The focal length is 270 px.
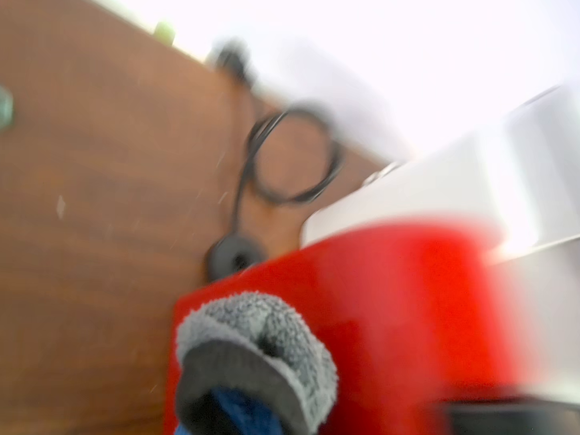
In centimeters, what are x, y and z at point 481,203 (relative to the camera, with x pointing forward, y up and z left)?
(20.1, 0.8, -12.7)

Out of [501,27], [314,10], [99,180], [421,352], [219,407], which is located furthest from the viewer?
[501,27]

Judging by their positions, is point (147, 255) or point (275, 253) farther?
point (275, 253)

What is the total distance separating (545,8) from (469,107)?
0.445 feet

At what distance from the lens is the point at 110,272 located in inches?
7.50

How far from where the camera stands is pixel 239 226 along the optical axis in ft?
0.930

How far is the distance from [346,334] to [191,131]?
0.259 m

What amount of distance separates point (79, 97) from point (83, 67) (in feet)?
0.105

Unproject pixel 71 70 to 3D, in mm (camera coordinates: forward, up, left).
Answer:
(223, 122, 194)

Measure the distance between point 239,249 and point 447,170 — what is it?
0.182m

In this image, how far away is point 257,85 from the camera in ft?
1.259

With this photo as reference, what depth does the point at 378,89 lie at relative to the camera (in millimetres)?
440

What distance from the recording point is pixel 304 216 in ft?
1.171

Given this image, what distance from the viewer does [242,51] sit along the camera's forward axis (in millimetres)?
370

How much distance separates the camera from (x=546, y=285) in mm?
177

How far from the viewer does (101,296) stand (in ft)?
0.594

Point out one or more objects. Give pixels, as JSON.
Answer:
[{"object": "blue-and-grey cloth", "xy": [259, 357]}]

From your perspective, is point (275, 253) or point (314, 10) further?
point (314, 10)
